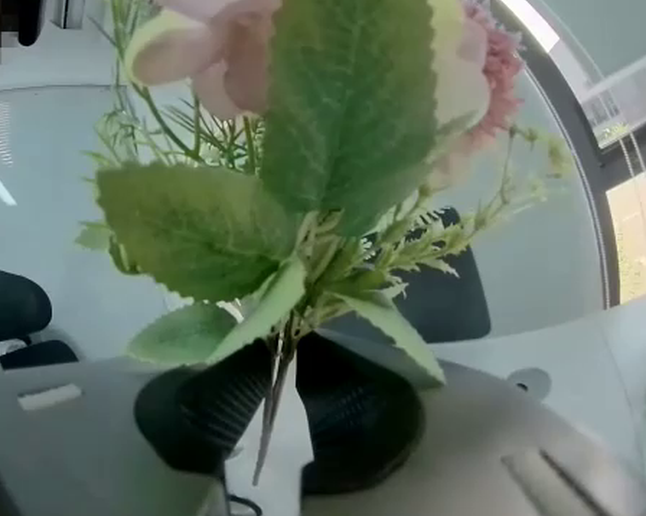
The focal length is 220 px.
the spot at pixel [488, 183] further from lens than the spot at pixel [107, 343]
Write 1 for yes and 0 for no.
0
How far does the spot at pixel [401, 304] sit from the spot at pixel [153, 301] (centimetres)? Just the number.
97.9
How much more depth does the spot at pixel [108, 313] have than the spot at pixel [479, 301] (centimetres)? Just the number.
33.4
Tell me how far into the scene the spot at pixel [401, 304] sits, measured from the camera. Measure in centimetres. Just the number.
41.1
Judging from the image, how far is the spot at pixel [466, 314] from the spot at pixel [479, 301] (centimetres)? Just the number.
3.2
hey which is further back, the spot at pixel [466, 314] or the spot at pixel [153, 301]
spot at pixel [153, 301]
